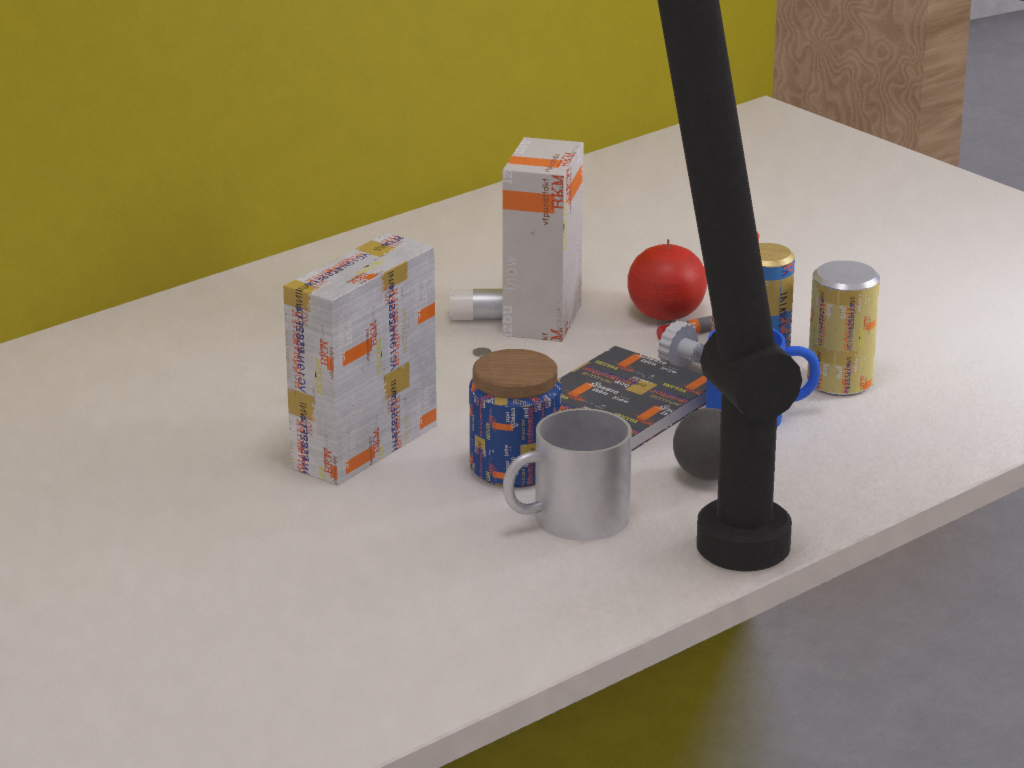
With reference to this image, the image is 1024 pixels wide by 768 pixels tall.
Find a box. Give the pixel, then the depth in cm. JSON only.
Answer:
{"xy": [360, 357], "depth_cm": 251.0}

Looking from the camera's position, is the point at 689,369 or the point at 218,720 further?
the point at 689,369

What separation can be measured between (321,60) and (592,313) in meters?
0.413

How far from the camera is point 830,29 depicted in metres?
4.663

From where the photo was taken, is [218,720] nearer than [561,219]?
Yes

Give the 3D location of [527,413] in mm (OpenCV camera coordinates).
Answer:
(14, 27, 2493)

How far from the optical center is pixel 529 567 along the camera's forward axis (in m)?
2.401

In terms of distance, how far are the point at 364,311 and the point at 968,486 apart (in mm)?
585

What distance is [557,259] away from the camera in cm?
277.2

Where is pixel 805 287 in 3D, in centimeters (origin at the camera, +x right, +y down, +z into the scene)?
(31.7, -10.4, 293.5)

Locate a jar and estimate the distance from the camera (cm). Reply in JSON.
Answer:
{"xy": [509, 411], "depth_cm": 249.1}

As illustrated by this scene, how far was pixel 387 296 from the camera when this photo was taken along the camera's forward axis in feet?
8.264

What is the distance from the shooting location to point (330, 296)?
245.8 cm

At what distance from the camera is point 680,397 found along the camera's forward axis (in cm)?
266.3

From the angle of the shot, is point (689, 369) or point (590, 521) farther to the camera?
point (689, 369)

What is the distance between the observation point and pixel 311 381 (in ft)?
8.216

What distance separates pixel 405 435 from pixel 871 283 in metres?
0.479

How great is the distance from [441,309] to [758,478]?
612 millimetres

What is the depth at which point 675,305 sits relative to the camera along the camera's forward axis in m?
2.822
